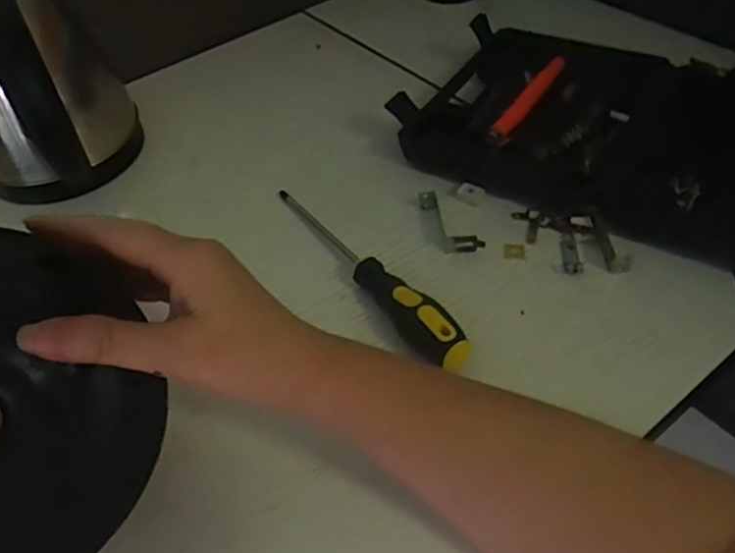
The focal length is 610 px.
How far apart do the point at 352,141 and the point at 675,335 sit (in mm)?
310

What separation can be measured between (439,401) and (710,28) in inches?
25.26

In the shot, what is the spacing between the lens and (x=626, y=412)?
0.345 m

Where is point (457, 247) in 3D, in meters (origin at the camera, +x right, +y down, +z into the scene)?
(0.066, -0.021, 0.442)

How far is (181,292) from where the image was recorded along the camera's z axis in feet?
0.842

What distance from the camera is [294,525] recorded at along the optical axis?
324 mm

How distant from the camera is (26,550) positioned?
24.5 centimetres

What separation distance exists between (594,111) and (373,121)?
7.74 inches

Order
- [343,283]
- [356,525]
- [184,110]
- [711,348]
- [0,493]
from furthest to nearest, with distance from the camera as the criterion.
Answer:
[184,110] → [343,283] → [711,348] → [356,525] → [0,493]

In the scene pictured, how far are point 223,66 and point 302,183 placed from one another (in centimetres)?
24.0

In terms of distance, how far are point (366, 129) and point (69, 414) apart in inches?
14.88

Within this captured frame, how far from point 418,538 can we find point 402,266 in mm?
195

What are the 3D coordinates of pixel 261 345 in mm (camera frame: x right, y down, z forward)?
(-45, 29, 257)

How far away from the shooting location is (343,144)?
1.785 ft

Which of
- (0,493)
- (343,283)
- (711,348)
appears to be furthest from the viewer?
(343,283)

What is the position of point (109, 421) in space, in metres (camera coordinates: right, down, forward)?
(-0.113, 0.064, 0.267)

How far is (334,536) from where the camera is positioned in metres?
0.318

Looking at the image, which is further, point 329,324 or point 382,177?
point 382,177

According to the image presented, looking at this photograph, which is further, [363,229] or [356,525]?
[363,229]

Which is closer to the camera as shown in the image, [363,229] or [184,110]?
[363,229]

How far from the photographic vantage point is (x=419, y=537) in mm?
310

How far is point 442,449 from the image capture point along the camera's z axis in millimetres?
262

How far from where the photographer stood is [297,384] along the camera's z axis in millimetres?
262
